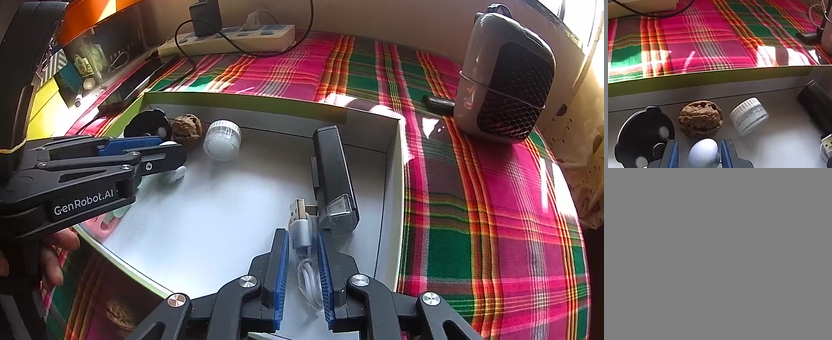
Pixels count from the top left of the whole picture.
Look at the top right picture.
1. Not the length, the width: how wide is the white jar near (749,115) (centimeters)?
2.7 cm
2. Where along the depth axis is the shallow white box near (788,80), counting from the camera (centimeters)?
17.0 cm
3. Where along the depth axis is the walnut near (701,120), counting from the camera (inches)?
4.9 in
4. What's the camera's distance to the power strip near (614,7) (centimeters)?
23.4 cm
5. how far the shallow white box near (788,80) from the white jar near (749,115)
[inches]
2.9 in
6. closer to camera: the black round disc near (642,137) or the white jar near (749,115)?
the black round disc
